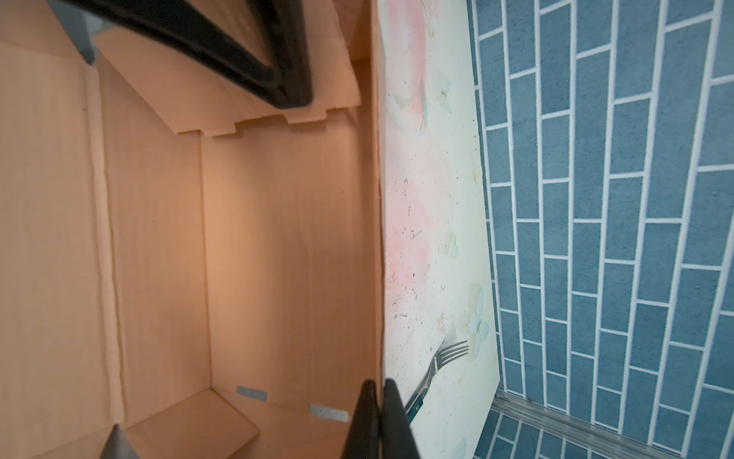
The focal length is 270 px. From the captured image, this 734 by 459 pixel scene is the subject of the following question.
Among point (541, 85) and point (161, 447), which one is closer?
point (161, 447)

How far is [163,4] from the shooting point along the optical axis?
0.068 metres

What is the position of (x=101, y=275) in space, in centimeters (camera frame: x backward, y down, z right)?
(-11.4, 1.8, -10.8)

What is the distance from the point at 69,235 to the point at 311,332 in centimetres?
9.9

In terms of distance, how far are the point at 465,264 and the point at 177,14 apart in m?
0.436

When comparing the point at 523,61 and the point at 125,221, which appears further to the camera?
the point at 523,61

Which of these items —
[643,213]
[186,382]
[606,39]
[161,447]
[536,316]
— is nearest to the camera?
[161,447]

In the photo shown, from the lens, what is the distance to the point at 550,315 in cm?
50.8

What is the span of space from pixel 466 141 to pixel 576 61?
6.55 inches

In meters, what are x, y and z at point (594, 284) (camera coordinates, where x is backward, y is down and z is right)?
(-0.443, 0.086, 0.385)

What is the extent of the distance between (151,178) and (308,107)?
8.0 centimetres

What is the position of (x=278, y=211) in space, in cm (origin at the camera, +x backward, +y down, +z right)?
(-13.2, -0.8, -4.2)

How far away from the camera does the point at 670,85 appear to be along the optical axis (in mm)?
323

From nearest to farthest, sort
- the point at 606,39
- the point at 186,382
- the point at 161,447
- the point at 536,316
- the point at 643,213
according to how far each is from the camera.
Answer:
the point at 161,447, the point at 186,382, the point at 606,39, the point at 643,213, the point at 536,316

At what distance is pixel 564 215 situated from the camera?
43.7 cm

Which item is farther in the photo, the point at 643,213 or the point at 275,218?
the point at 643,213

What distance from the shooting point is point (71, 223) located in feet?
0.351

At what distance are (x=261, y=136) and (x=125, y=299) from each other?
89mm

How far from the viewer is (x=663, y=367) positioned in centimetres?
42.2

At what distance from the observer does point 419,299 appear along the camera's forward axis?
0.327 metres

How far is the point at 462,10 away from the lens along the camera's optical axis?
1.326 ft

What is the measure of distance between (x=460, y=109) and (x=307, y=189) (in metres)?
0.361

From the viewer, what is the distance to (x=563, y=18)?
0.364 metres
